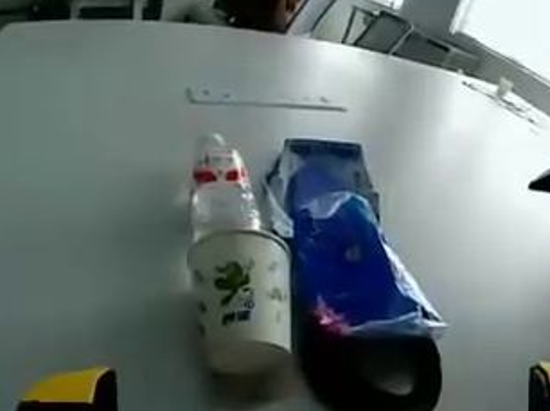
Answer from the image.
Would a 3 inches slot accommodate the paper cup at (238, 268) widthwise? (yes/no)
Yes
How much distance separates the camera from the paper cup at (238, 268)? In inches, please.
Around 9.0 inches
